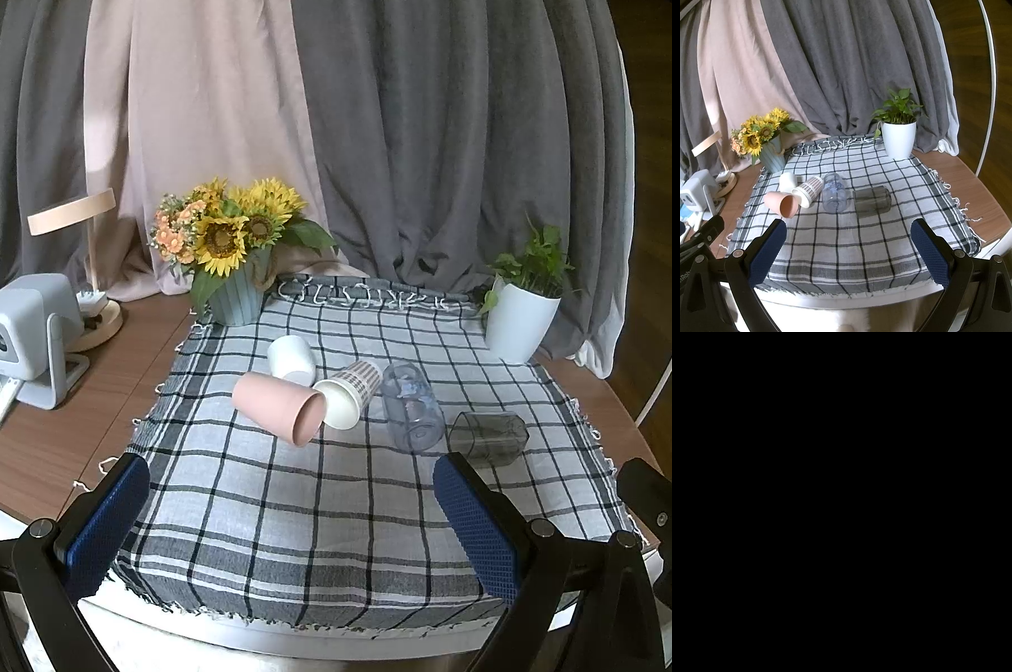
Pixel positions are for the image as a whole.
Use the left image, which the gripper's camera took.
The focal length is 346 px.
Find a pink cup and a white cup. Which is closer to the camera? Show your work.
Pink cup: at (277, 405), depth ≈ 39.6 cm
White cup: at (293, 358), depth ≈ 48.0 cm
Compare the depths: 39.6 < 48.0
Closer: pink cup
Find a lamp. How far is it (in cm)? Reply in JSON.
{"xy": [74, 213], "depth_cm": 44.5}
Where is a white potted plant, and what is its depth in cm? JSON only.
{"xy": [519, 319], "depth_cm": 51.2}
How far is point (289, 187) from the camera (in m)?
0.61
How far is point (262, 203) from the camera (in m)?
0.54
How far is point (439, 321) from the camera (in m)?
0.69
